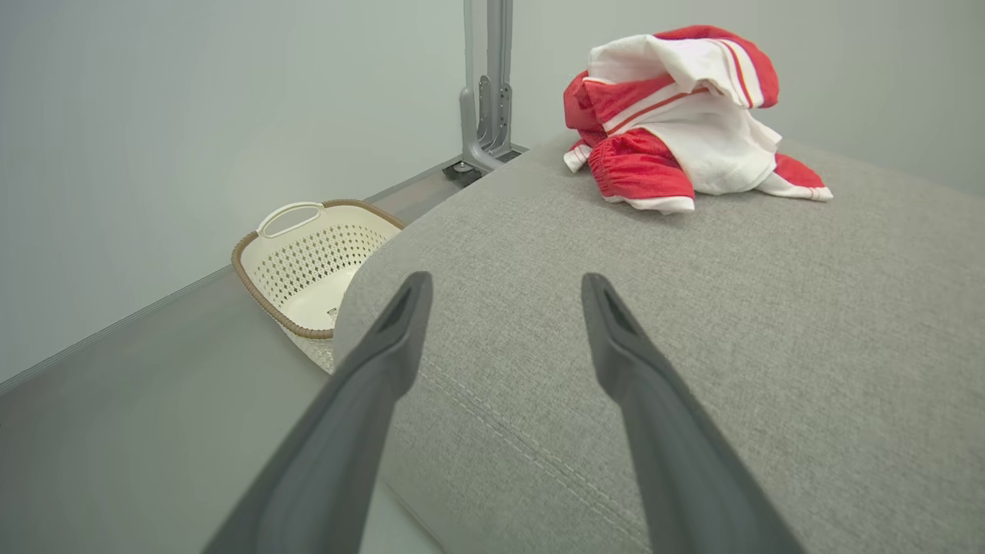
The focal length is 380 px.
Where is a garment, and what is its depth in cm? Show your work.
Position in the image: (662, 98)
Endpoints: (686, 27), (699, 191)
Size in pixels = √((699 − 686)² + (191 − 27)²) = 165 px
True size ≈ 13.1 cm
Depth = focal length × true size ÷ size in pixels = 380 × 13.1 ÷ 165 = 30.2 cm
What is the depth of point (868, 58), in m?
0.523
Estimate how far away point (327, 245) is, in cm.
62.5
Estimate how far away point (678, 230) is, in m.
0.263
